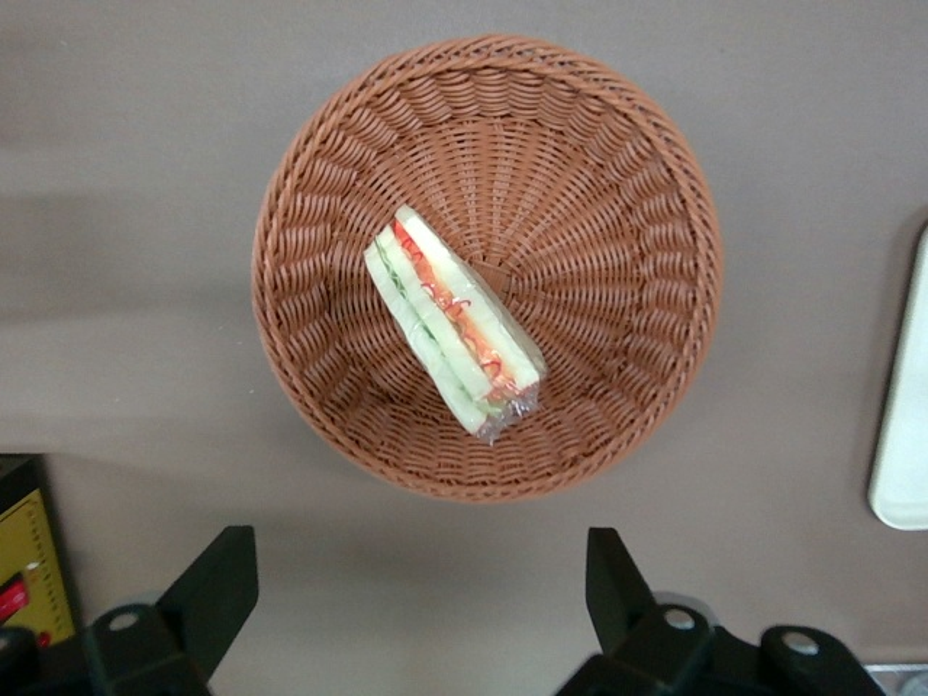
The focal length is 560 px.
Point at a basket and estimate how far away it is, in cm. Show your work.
Location: (545, 167)
Edge pixels: (361, 466), (613, 71)
Span in pixels = √((613 − 361)² + (466 − 71)²) = 469 px
Real span ≈ 29.1 cm
Distance from the camera = focal length × real span / span in pixels = 560 × 29.1 / 469 = 34.7 cm
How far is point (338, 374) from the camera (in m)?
0.397
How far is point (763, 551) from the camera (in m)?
0.479
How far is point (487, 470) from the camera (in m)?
0.403
